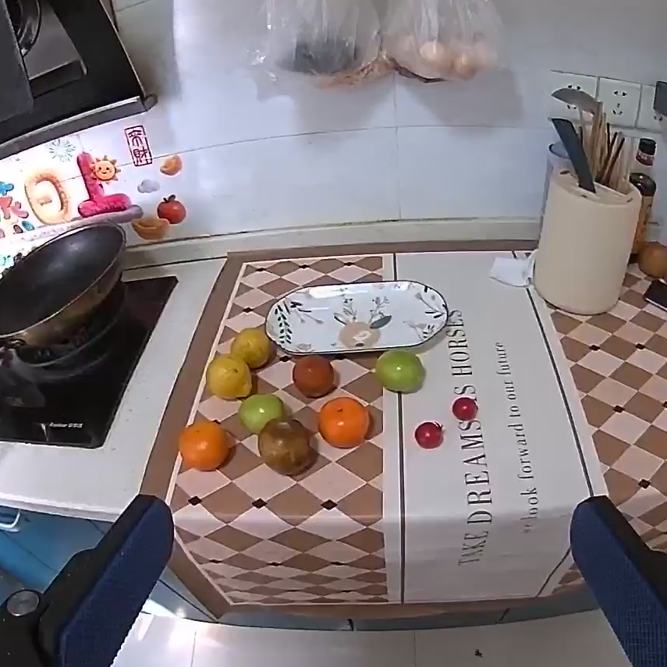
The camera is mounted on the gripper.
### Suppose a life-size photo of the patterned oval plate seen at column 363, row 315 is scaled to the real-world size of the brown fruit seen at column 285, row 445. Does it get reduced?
yes

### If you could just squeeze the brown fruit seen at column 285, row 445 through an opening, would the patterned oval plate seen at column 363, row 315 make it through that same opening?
no

